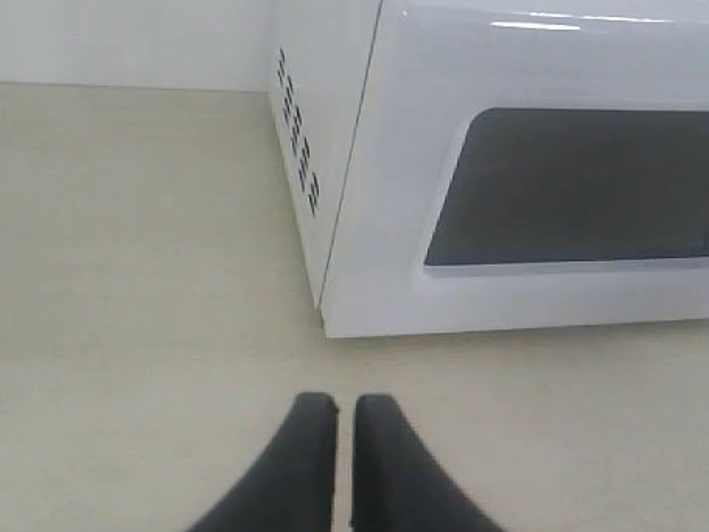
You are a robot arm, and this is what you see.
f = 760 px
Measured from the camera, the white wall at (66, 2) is 61.7 centimeters away.
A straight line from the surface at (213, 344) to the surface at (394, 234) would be 15.0 centimeters long.
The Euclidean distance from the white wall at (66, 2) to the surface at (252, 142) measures 18.1 centimeters.
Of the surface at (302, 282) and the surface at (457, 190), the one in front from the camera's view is the surface at (457, 190).
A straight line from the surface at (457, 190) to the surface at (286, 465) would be 35.7 centimeters long.
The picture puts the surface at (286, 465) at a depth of 8.9 centimeters.
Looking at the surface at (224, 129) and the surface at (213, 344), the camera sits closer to the surface at (213, 344).
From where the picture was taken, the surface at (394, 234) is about 44.6 centimeters away.
